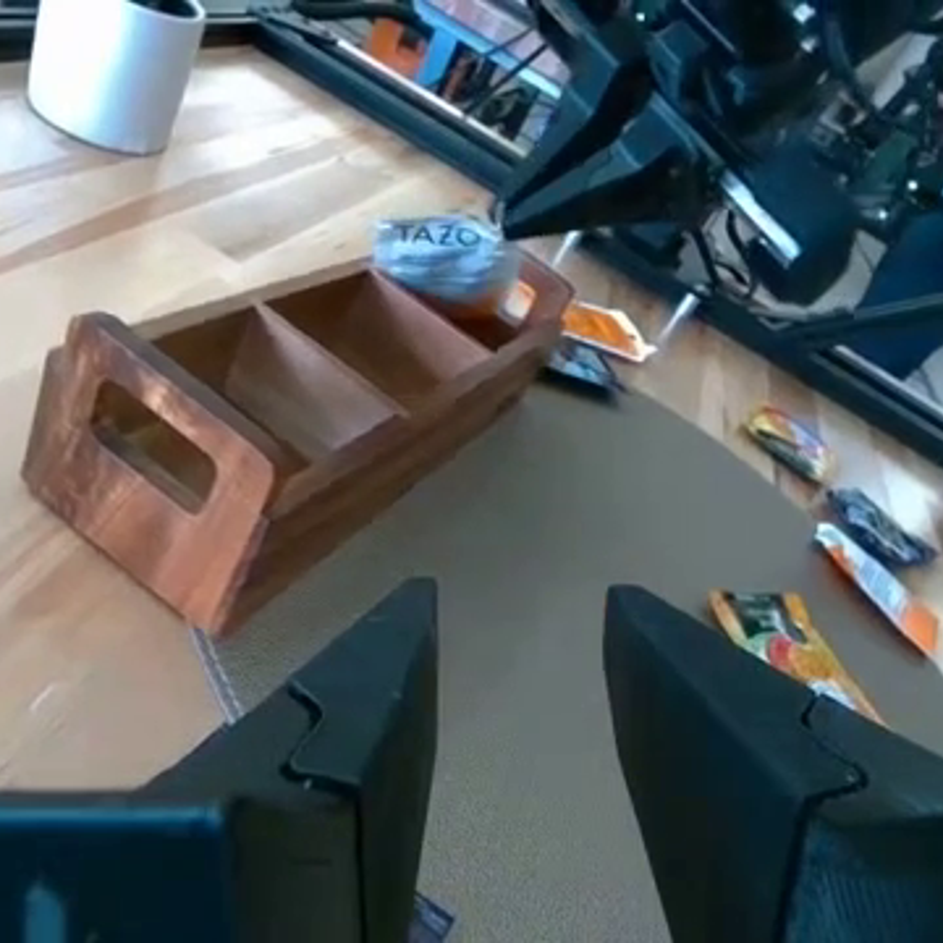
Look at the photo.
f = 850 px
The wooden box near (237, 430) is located 0.125 m from the end effector's fingertips.
